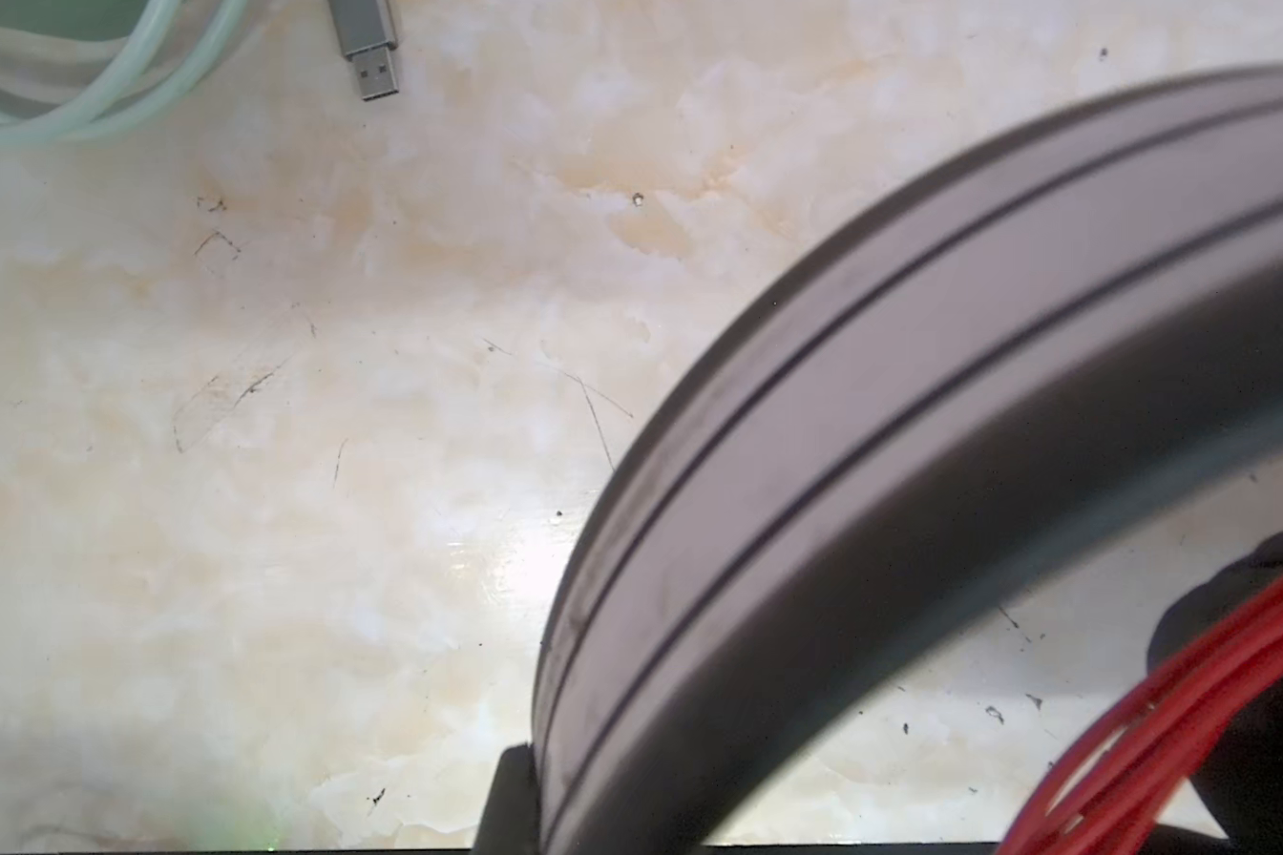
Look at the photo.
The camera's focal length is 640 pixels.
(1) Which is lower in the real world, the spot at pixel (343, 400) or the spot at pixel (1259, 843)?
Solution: spot at pixel (343, 400)
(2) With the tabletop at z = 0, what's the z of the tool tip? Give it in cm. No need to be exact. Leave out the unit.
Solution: 14
